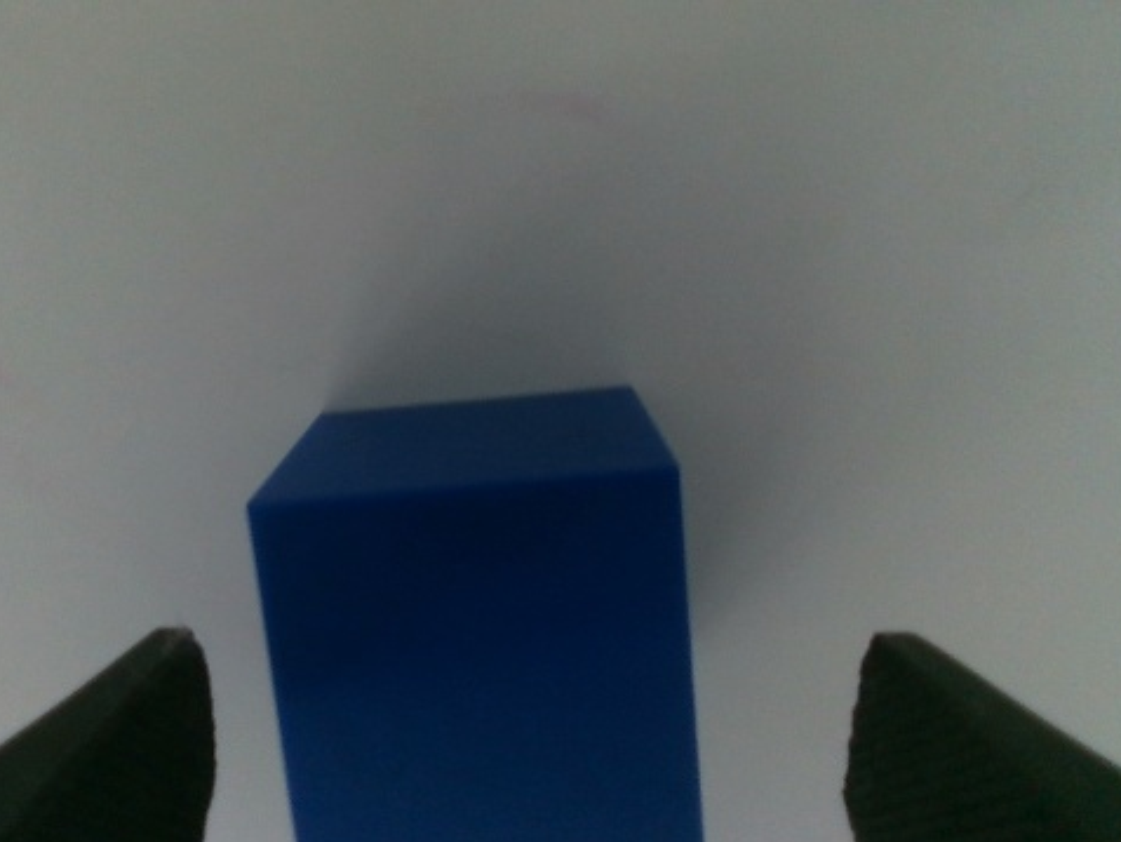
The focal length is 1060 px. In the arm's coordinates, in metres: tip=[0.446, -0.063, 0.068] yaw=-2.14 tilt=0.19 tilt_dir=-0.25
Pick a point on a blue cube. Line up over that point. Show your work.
Blue cube: pixel (466, 525)
Spot straight below the gripper: (535, 663)
Error right in the picture ≈ -0.009 m
Error up in the picture ≈ 0.017 m
Picture right, in the arm's axes = (cos(yaw), sin(yaw)) = (cos(-2.14), sin(-2.14)) = (-0.539, -0.842)
Picture up, in the arm's axes = (-sin(yaw), cos(yaw)) = (0.842, -0.539)
Move = error right × picture right + error up × picture up = -0.009 × (-0.539, -0.842) + 0.017 × (0.842, -0.539) = (0.019, -0.002) m
Target = tip + move = (0.446, -0.063) + (0.019, -0.002) = (0.465, -0.065) m
Distance to move = √(0.019² + (-0.002)²) = 0.019 m
Lined up to begin with (within 0.02 m)? 0.019 < 0.02, so yes
